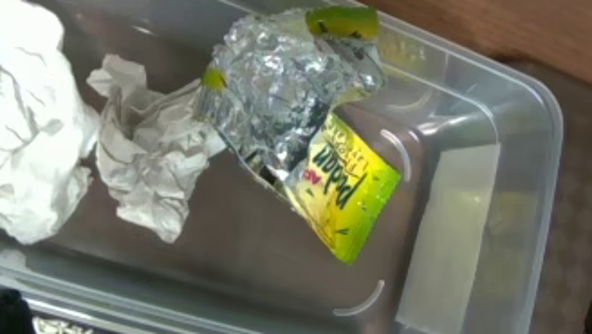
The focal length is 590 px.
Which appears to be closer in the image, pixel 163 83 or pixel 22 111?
pixel 22 111

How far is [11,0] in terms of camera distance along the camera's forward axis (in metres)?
0.254

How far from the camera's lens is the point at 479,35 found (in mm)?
346

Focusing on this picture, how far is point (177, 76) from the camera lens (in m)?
0.292

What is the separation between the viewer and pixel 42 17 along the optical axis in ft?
0.857

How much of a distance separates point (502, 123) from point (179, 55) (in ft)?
0.522

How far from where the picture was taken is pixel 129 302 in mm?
254

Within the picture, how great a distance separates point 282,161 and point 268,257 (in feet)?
0.223

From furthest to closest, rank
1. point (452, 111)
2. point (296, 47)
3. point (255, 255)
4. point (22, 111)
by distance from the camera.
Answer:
point (255, 255), point (452, 111), point (22, 111), point (296, 47)

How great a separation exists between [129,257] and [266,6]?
0.136m

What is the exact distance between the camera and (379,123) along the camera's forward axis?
31.6cm

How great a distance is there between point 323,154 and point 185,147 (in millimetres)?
69

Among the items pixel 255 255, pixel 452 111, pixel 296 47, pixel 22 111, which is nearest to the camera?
pixel 296 47

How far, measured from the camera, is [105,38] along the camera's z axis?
28.5cm

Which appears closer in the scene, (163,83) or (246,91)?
(246,91)

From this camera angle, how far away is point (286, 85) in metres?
0.230

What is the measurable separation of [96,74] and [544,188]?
0.616 feet

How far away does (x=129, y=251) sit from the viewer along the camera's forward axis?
0.283 metres

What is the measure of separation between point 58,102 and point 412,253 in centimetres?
19.2

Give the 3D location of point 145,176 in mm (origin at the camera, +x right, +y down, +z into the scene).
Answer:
(-64, 3, 254)

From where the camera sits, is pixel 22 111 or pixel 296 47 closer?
pixel 296 47

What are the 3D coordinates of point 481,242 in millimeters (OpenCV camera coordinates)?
(80, 32, 256)

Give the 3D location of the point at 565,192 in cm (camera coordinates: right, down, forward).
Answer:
(16.1, 1.5, 34.8)
